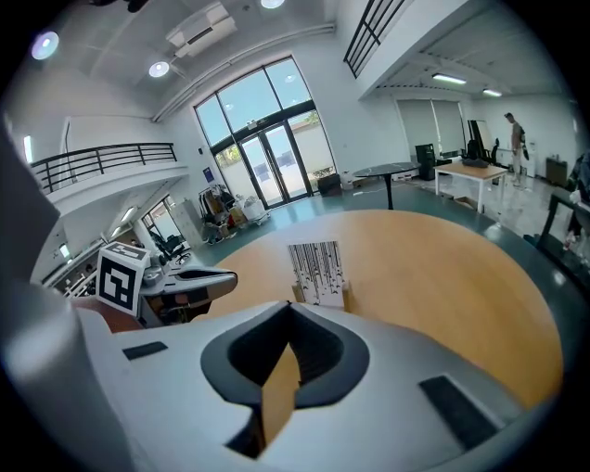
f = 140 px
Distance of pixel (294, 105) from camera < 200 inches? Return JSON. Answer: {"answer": true}
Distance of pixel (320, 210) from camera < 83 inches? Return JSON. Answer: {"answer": false}
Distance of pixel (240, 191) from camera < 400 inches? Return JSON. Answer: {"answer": true}
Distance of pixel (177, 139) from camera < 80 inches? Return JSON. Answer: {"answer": false}
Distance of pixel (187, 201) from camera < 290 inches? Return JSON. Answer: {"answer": true}
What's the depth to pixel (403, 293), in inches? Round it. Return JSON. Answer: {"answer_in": 8}
